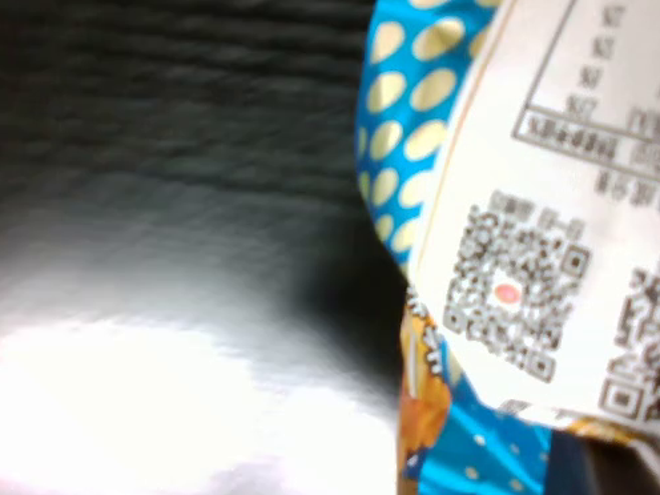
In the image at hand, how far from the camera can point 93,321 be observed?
0.657ft

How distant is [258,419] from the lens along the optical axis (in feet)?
0.668

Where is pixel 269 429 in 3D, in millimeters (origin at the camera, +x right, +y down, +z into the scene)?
(-15, 46, 204)

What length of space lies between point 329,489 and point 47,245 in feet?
0.307

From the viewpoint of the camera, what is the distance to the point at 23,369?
20.8 centimetres

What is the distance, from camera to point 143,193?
0.610 ft

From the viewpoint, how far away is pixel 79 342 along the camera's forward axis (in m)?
0.203

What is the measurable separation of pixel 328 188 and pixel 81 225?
6.1cm

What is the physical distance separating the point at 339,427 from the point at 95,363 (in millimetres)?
64

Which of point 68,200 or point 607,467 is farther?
point 68,200

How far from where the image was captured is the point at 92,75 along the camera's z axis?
177mm

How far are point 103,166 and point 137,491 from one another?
0.091m

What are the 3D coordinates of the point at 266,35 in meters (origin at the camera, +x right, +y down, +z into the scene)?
(-0.013, -0.044, 0.169)

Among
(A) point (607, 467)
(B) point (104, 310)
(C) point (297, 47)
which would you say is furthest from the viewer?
(B) point (104, 310)

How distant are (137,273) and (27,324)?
0.113ft

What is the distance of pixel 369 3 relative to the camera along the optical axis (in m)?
0.163

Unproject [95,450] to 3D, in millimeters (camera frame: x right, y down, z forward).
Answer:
(-63, 54, 215)

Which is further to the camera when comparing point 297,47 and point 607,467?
point 297,47

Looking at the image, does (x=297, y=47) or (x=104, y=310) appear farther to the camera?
(x=104, y=310)

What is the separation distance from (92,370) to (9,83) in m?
0.074

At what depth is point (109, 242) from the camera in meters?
0.192

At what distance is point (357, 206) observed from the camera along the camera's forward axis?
0.587ft

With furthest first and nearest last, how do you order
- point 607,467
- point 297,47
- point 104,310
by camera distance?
point 104,310, point 297,47, point 607,467
